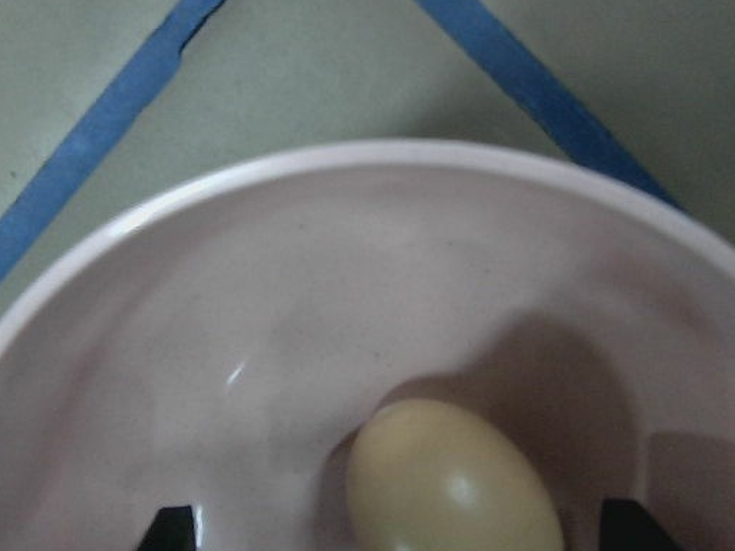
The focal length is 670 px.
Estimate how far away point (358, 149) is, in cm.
8.6
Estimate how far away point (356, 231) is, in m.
0.14
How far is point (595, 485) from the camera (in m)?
0.15
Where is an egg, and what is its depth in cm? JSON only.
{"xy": [454, 517], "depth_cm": 13.8}
